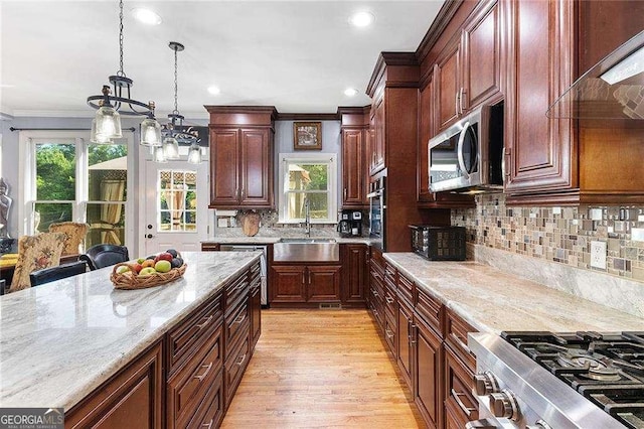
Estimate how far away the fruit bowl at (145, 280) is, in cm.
159.2
